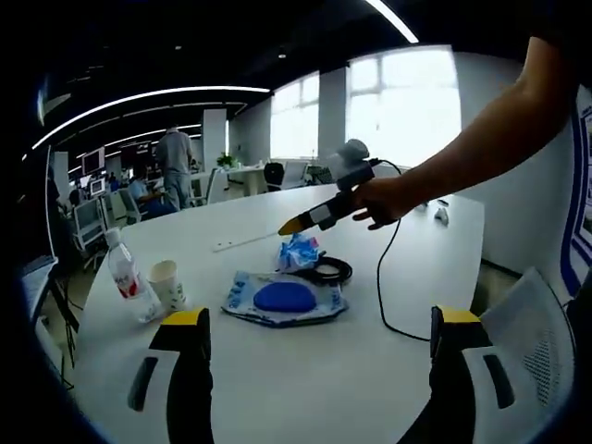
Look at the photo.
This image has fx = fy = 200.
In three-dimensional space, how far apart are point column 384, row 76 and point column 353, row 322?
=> Approximately 300.6 centimeters
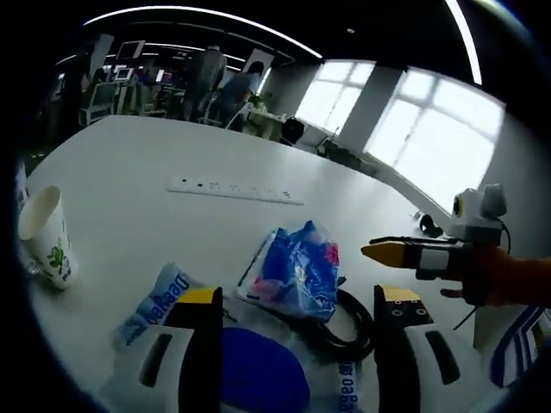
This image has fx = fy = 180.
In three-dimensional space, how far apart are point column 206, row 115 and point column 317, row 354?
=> Approximately 280.3 centimeters
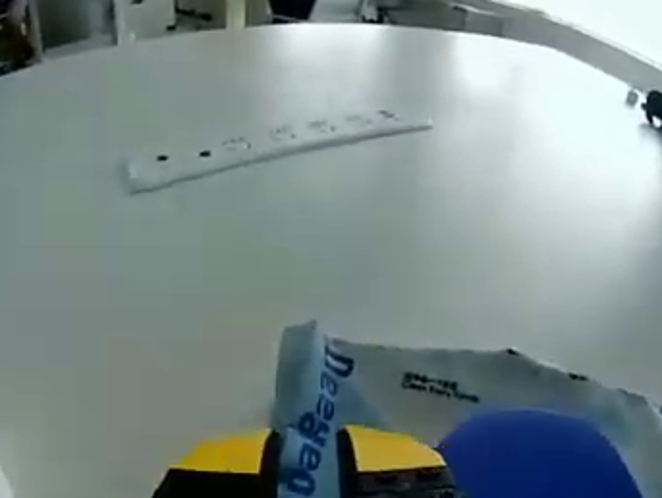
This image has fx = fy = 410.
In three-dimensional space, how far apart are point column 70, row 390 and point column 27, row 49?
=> Approximately 194.6 centimeters
